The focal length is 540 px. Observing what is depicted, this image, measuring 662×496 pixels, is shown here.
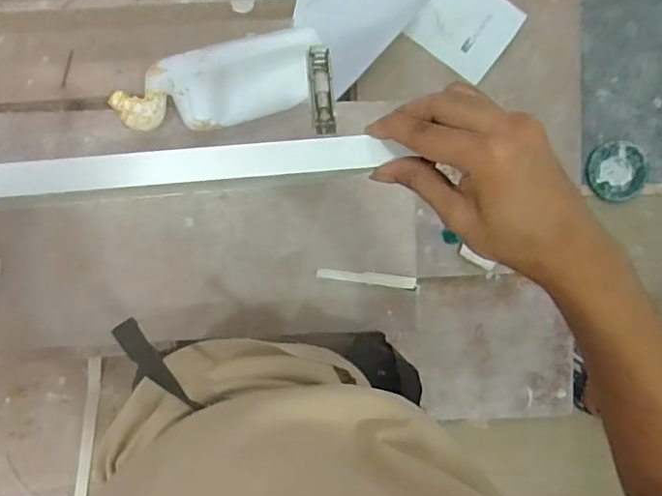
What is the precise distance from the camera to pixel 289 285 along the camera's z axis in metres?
0.719

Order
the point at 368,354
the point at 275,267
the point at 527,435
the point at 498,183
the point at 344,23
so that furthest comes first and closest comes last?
1. the point at 527,435
2. the point at 344,23
3. the point at 275,267
4. the point at 368,354
5. the point at 498,183

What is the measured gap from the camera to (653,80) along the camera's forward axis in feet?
5.343

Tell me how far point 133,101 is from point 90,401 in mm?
496

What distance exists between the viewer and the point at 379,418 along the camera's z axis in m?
0.408

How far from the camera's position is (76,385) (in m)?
0.830

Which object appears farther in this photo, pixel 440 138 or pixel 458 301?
pixel 458 301

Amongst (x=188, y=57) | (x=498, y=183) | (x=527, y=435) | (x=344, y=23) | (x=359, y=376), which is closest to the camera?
(x=498, y=183)

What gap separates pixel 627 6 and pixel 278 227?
1394 millimetres

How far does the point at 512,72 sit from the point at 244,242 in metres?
1.119

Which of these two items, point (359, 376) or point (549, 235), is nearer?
point (549, 235)

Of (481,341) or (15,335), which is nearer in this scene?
(15,335)

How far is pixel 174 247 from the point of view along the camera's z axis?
2.284 feet

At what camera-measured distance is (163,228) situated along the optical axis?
2.267ft

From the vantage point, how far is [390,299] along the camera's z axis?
0.743m

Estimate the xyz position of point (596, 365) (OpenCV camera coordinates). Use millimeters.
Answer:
(165, 75, 364)

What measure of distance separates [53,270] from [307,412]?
43.5 cm

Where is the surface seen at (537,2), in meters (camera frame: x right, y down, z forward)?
(0.533, -0.648, 1.508)

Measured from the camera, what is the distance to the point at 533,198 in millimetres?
319

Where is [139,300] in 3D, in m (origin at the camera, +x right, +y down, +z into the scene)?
(-0.260, 0.071, 0.697)

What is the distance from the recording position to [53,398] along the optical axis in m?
0.832

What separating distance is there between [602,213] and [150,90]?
1394 millimetres

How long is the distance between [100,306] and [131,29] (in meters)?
0.359
